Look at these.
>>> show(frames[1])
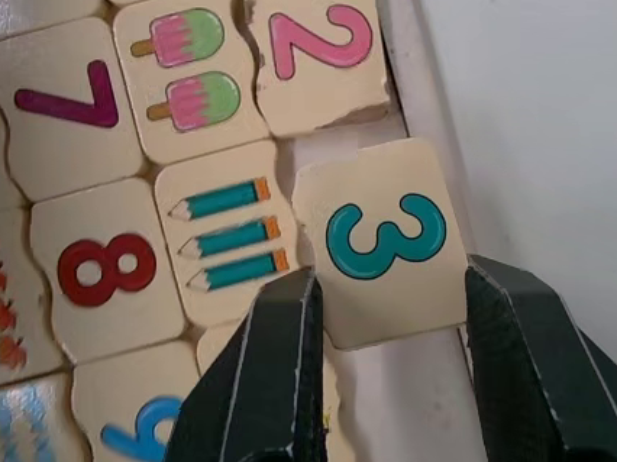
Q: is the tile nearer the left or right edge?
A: Left.
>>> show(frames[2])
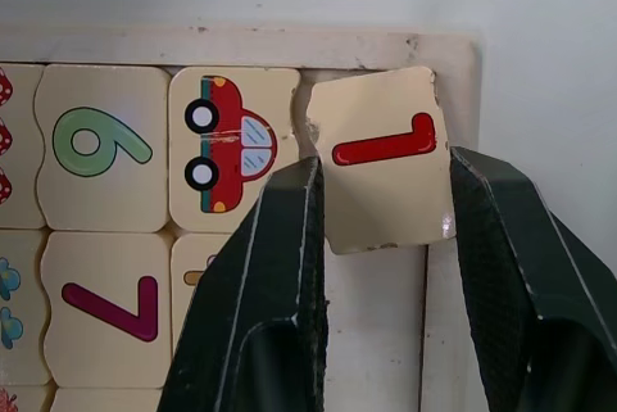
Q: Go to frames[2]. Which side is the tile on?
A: Left.
